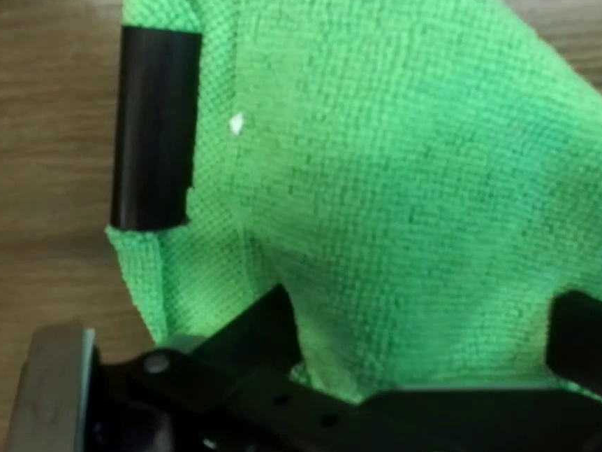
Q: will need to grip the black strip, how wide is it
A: 19mm
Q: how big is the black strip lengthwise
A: 49mm
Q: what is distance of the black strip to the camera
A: 125mm
